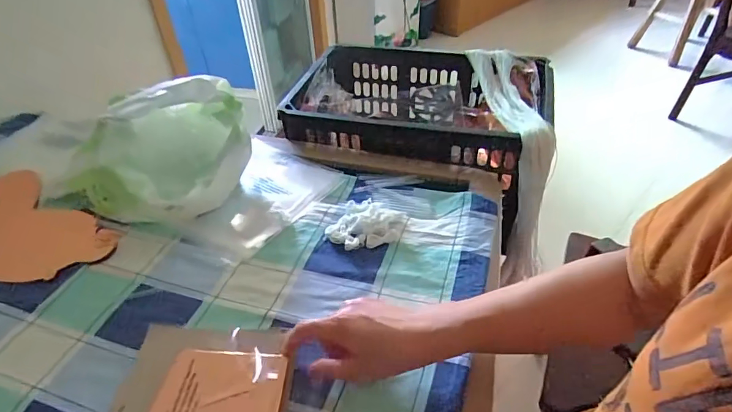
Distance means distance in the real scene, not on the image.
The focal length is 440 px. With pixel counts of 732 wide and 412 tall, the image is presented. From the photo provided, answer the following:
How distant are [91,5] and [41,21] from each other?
0.138m

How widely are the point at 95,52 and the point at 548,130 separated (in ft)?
4.438

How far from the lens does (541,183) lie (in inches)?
27.37

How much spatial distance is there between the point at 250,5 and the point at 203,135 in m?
1.722

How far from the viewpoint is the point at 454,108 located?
938 mm

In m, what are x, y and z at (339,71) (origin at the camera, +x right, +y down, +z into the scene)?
(-0.055, -0.283, 0.924)

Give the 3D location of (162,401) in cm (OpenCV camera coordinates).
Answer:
(-18.5, 17.7, 39.8)

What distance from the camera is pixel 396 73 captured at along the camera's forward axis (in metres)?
0.940

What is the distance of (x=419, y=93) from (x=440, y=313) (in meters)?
0.640

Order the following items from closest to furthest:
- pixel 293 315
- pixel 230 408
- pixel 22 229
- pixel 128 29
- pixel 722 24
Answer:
1. pixel 230 408
2. pixel 293 315
3. pixel 22 229
4. pixel 128 29
5. pixel 722 24

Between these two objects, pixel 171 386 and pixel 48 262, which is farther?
pixel 48 262

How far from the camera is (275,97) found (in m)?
2.398

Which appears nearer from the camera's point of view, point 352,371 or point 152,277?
point 352,371

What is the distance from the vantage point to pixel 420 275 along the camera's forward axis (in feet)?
1.674

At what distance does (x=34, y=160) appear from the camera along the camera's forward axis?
675 millimetres

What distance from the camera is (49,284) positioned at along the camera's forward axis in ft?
1.695

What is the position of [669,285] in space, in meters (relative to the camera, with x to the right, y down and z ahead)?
(0.236, 0.062, 0.342)

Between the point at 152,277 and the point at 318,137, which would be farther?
the point at 318,137

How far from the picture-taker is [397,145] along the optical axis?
0.733 m

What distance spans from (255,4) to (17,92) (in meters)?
1.110

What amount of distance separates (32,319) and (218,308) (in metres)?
0.205

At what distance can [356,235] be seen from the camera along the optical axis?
1.820 feet

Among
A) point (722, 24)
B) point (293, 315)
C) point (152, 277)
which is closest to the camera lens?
point (293, 315)
